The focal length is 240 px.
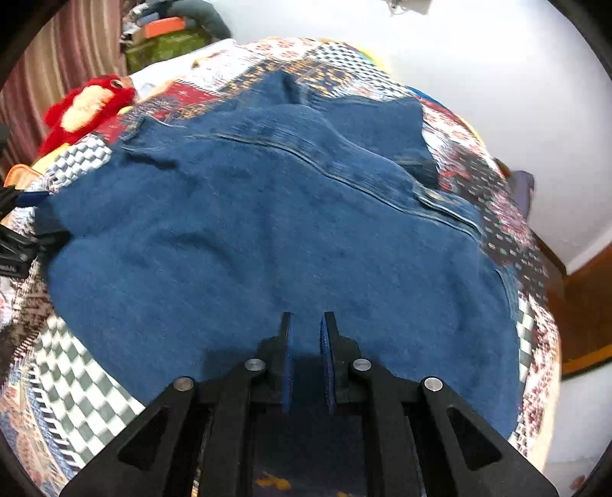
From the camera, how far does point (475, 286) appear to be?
131mm

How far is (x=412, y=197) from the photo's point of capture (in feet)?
0.51

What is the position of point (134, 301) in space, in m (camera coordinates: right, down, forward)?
(-0.098, 0.026, 0.104)

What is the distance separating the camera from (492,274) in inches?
5.47

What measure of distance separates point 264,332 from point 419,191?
0.15 metres

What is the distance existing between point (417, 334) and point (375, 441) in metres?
0.09

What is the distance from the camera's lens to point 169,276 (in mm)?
114

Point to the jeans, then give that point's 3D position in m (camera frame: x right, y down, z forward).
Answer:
(267, 229), at (-0.023, -0.015, 0.130)

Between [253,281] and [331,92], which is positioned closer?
[253,281]

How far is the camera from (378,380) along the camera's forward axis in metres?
0.07

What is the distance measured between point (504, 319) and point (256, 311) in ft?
0.56

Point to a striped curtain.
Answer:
(69, 50)

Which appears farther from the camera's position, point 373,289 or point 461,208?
point 461,208

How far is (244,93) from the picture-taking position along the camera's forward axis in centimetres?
18.4

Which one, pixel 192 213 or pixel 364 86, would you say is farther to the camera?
pixel 364 86

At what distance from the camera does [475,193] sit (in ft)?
0.77

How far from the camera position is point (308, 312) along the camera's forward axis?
11.9cm

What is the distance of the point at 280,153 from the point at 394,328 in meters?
0.12

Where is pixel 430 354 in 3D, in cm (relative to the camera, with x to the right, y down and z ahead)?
(7.2, 5.8, 11.6)
